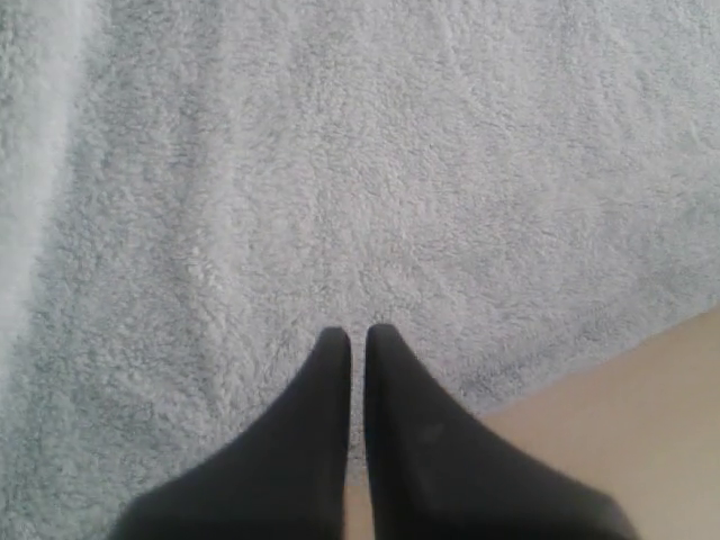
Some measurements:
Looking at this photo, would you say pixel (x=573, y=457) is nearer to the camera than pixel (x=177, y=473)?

No.

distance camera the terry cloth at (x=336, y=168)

194 mm.

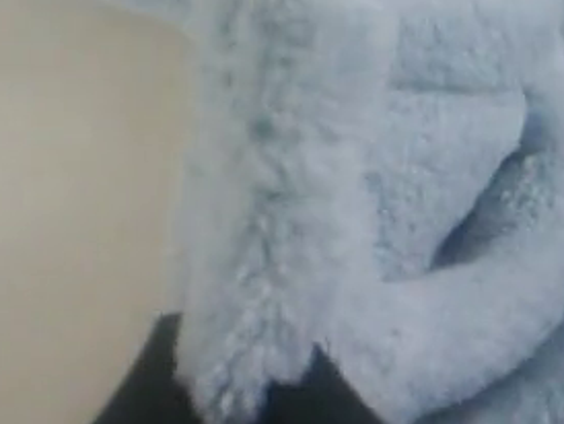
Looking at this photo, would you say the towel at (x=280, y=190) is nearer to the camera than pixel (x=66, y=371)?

Yes.

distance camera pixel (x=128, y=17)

292 mm.

